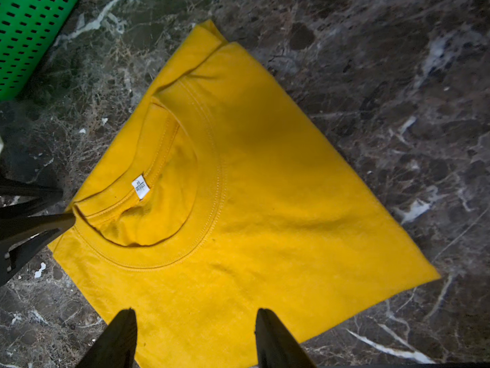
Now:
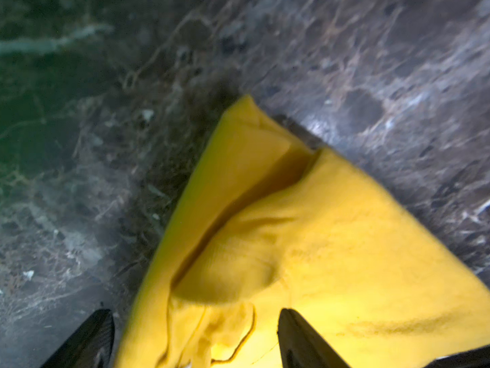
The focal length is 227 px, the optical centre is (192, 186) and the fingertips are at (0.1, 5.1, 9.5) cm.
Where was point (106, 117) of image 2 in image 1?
[175, 25]
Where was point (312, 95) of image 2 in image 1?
[273, 23]
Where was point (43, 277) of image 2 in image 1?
[110, 125]
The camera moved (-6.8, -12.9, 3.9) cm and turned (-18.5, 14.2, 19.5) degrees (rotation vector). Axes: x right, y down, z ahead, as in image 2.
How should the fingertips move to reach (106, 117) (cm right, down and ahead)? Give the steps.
Same point in image 1: (175, 25)
Lens distortion: small, but non-square pixels can throw off triangulation
Estimated depth ≈ 8.6 cm
Right of the camera ≈ -3.2 cm
Down from the camera ≈ -2.4 cm
From the fingertips = (right, down, depth) - fingertips = (-3.2, -2.4, 8.6) - (0.1, 5.1, 9.5) = (-3.3, -7.5, -0.9) cm
Is that point where the fingertips would close? no
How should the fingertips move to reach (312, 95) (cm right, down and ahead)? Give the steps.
Same point in image 1: (273, 23)
Lens distortion: small, but non-square pixels can throw off triangulation
Estimated depth ≈ 8.2 cm
Right of the camera ≈ 4.3 cm
Down from the camera ≈ -3.1 cm
From the fingertips = (right, down, depth) - fingertips = (4.3, -3.1, 8.2) - (0.1, 5.1, 9.5) = (4.2, -8.2, -1.3) cm
Is that point where the fingertips would close? no
